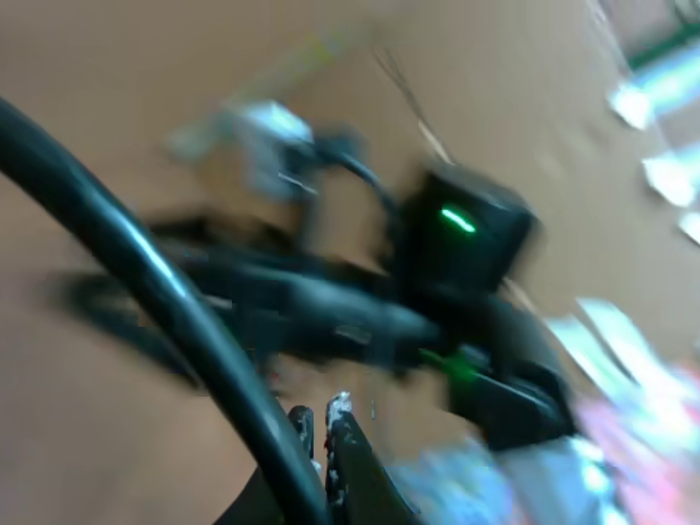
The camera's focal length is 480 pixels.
<question>Depth of the point at (x=605, y=302) from the viewer? [centimeters] A rough figure will do.</question>
<answer>87 cm</answer>
<question>Please report the distance between the lens and the point at (x=632, y=148). [centimeters] A rough figure will do.</question>
<answer>79 cm</answer>
<question>Does the camera see the point at (x=117, y=92) at a greater distance than the point at (x=509, y=94)? Yes or no?</question>
<answer>No</answer>
<question>how far is the point at (x=467, y=215) from the point at (x=509, y=94) in real life
[centimeters] A rough figure will do.</question>
<answer>66 cm</answer>
<question>Range to the point at (x=467, y=215)? [centimeters] A rough figure will do.</question>
<answer>23 cm</answer>
<question>distance from camera to the point at (x=140, y=430)? [centimeters] A rough figure will do.</question>
<answer>57 cm</answer>
<question>how far away is the point at (x=117, y=92) from the point at (x=605, y=302)
[centimeters] A rough figure will do.</question>
<answer>86 cm</answer>
